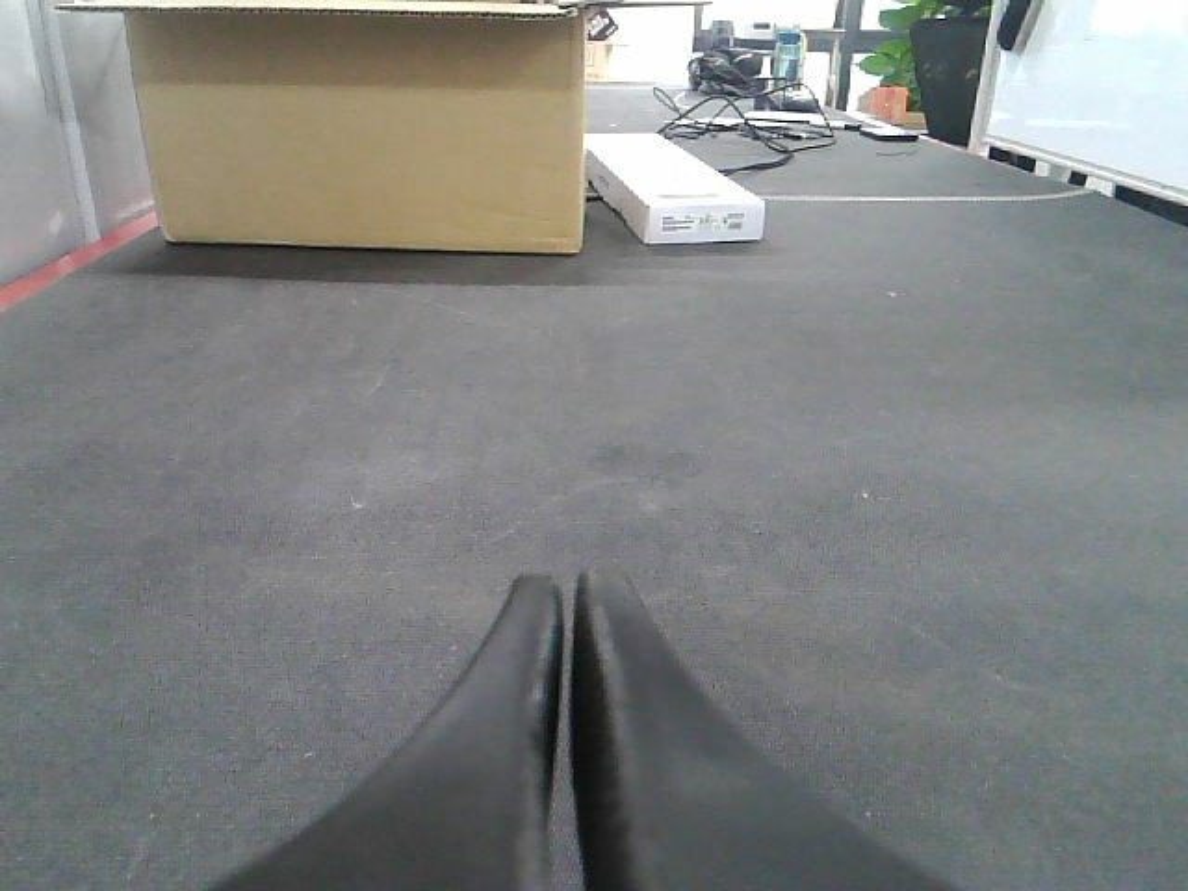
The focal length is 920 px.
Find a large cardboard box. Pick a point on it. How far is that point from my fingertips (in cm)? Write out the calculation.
Where the fingertips would meet: at (575, 635), depth ~ 12.0 cm
Large cardboard box: at (362, 129), depth ~ 94.2 cm
Ahead = object depth - fingertip depth = 94.2 - 12.0 = 82.2 cm
Right of the fingertips ~ -21.6 cm
Down from the fingertips ~ -31.3 cm
Straight-line distance = sqrt(ahead**2 + right**2 + down**2) = sqrt(82.2**2 + (-21.6)**2 + (-31.3)**2) = 90.6 cm
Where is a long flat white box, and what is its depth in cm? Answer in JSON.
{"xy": [672, 184], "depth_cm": 113.9}
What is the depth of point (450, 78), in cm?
91.7
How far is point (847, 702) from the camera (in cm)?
36.0
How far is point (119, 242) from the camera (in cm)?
105.7
